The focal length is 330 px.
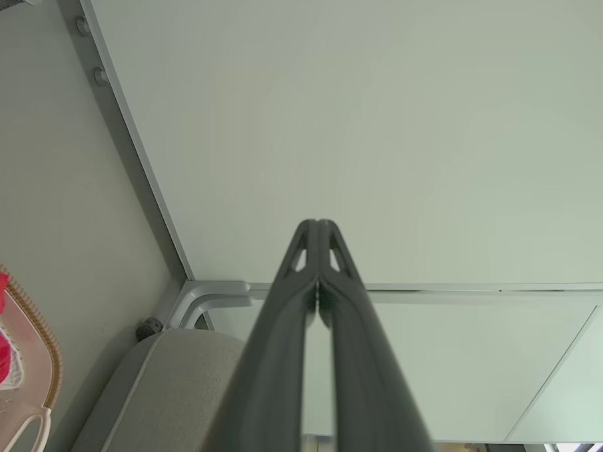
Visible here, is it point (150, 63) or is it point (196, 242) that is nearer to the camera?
point (150, 63)

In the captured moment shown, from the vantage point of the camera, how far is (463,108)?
2.008 ft

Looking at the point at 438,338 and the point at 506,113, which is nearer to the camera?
the point at 506,113

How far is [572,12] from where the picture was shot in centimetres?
49.9

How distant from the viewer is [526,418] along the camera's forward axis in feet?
3.992

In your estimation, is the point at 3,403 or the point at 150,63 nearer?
the point at 3,403

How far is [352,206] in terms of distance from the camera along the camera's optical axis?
2.551 feet

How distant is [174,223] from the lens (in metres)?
0.865

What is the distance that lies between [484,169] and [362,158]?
0.259 m

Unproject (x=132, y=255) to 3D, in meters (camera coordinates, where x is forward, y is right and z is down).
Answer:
(0.846, -0.438, 0.077)

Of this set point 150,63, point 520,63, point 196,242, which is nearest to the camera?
point 520,63

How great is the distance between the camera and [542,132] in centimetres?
61.3

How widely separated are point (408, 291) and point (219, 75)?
725mm

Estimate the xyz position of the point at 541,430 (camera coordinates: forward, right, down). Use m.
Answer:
(1.264, 1.022, 0.871)

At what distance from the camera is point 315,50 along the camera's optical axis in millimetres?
604

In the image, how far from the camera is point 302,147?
71.1 cm

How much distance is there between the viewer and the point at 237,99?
0.668 meters

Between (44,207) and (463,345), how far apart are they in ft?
3.751

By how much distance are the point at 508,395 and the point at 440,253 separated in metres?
0.754

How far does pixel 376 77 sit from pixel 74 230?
0.677 m

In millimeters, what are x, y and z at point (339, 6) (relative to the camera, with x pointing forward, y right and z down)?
(561, 68, -383)

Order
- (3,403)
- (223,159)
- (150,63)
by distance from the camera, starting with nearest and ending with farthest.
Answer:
1. (3,403)
2. (150,63)
3. (223,159)

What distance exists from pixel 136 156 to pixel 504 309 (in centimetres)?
108.5
